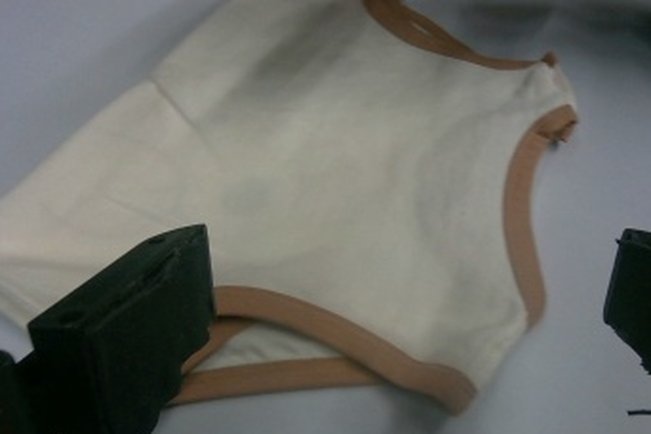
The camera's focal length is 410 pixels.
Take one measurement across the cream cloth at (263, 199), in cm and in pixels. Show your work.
Actual size ≈ 24.2 cm
Edge pixels: (13, 191), (527, 209)
Size in pixels = √((527 - 13)² + (209 - 191)²) = 514 px
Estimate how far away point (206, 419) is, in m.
0.142
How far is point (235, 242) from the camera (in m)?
0.181
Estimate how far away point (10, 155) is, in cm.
20.3
